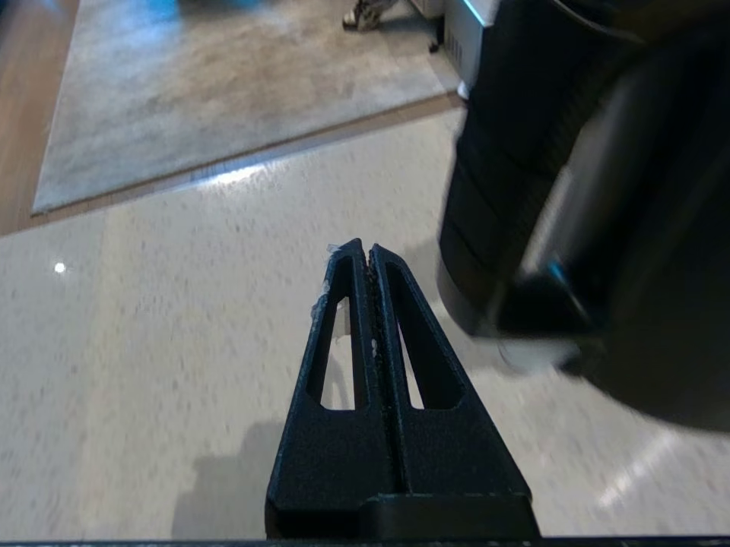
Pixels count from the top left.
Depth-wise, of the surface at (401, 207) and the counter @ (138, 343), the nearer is the counter @ (138, 343).
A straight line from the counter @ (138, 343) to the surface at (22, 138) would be 88.3 inches long.
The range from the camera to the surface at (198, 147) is 69.5 inches.
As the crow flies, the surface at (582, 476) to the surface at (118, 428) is 8.5 inches.
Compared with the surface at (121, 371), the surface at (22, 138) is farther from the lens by 66.6 inches.
